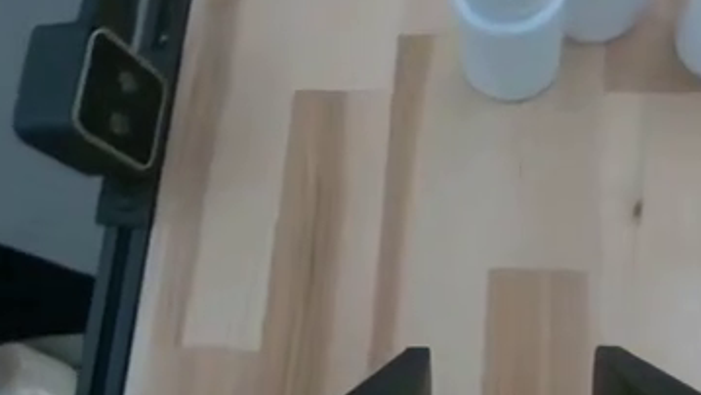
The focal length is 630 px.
Let me know the depth of pixel (469, 300). about 0.234 m
Let me know the depth of pixel (370, 20). about 0.286 m
Let me know the depth of pixel (127, 231). about 0.282 m
Let me know the depth of pixel (459, 216). about 0.246 m
